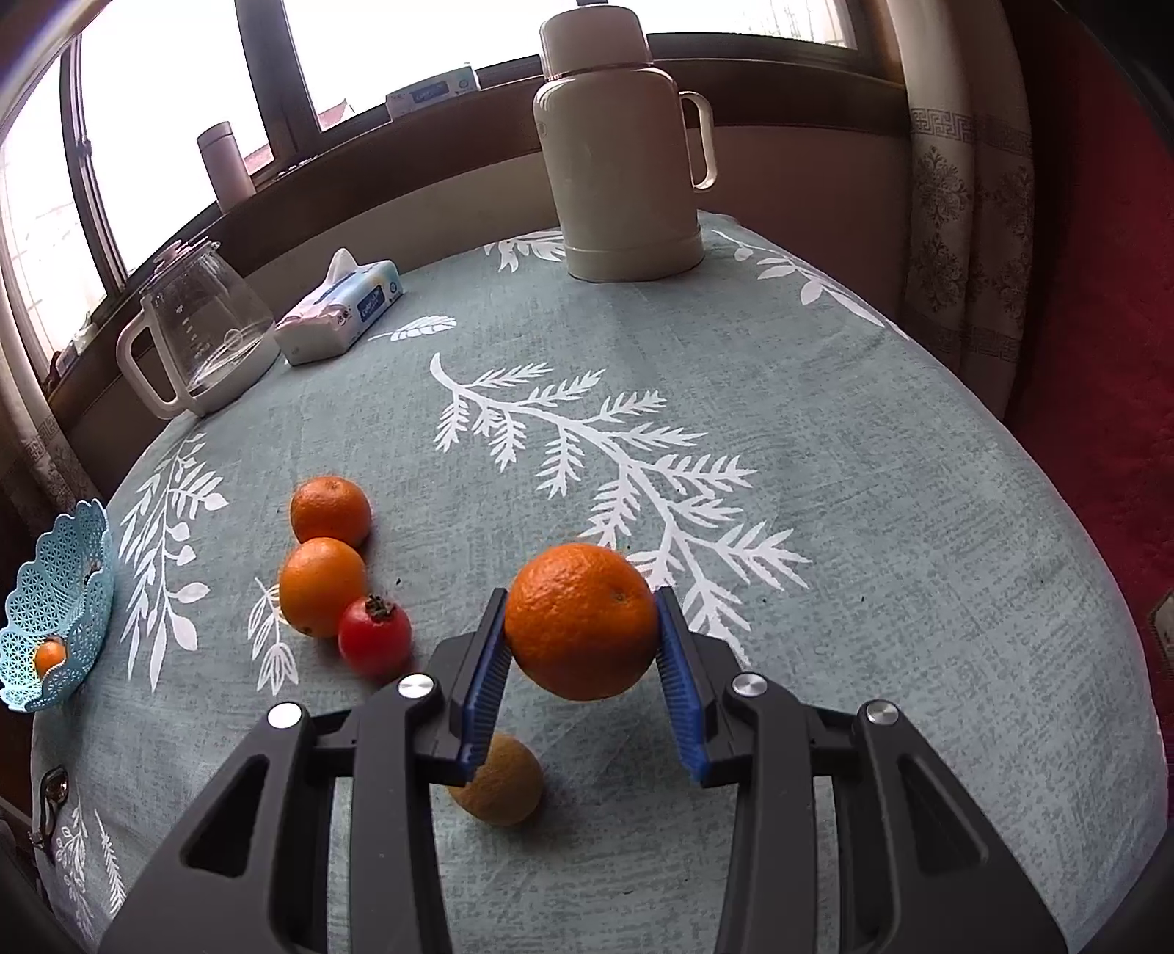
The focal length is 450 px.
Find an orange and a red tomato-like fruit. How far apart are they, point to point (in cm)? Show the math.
Orange: at (580, 610), depth ≈ 9.5 cm
Red tomato-like fruit: at (373, 627), depth ≈ 13.4 cm
Offset across the image ≈ 7.3 cm
Depth offset = 13.4 - 9.5 = 3.9 cm
Distance = sqrt(offset across the image^2 + depth offset^2) = sqrt(7.3^2 + 3.9^2) = 8.3 cm
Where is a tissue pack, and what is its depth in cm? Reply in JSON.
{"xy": [340, 310], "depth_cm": 35.5}
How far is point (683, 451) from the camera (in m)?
0.191
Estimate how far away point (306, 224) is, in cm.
48.1
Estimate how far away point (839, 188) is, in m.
0.535
